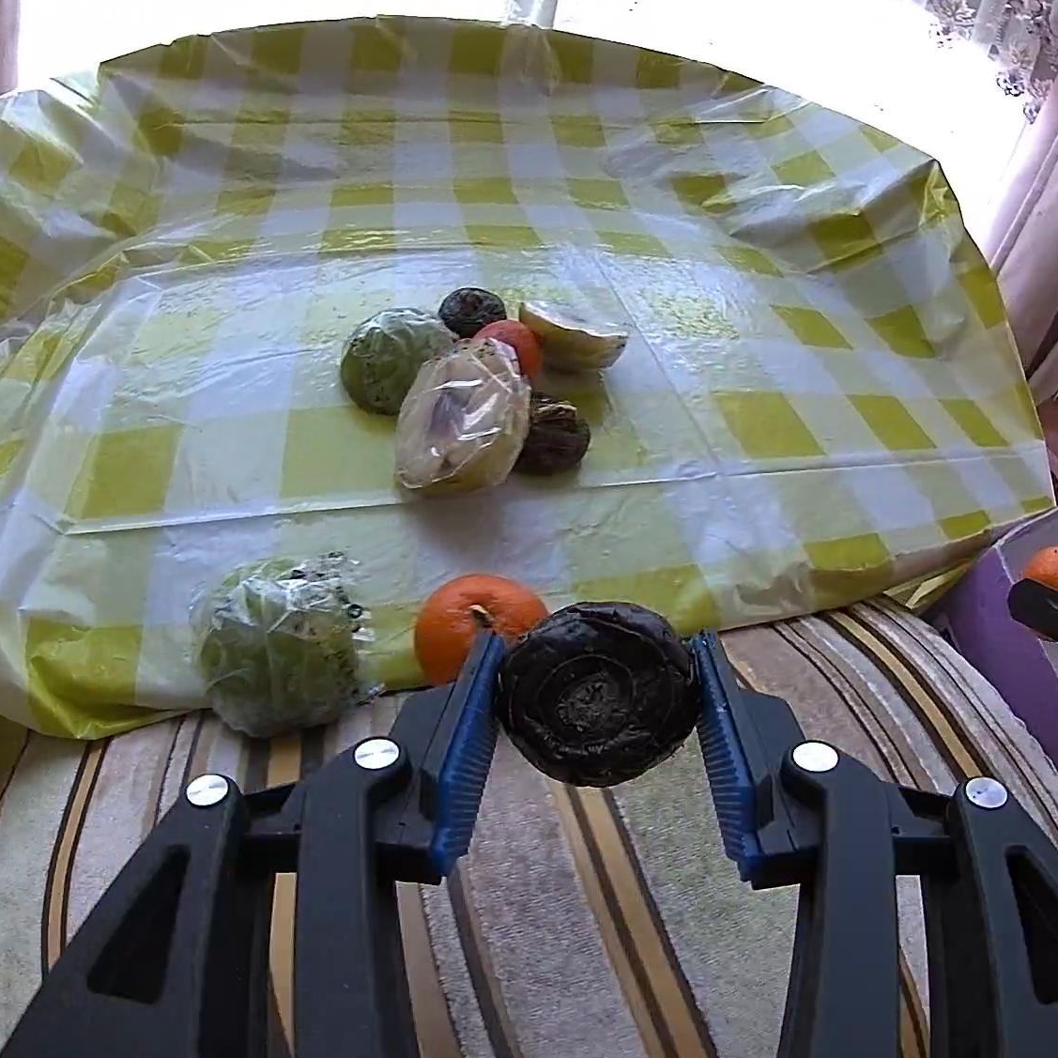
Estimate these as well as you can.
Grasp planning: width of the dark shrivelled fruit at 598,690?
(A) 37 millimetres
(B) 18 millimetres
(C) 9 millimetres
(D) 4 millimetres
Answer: (A)
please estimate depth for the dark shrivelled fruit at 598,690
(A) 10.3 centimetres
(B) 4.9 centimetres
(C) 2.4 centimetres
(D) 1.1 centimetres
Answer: (A)
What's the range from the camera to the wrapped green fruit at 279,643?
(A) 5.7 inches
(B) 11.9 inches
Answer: (A)
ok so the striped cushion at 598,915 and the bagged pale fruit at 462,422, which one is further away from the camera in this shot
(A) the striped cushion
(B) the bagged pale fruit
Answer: (B)
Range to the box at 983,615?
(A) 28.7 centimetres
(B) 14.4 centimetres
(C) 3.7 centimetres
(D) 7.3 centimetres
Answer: (A)
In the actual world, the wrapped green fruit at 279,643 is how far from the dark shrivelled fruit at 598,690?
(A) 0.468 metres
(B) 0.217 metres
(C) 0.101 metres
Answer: (C)
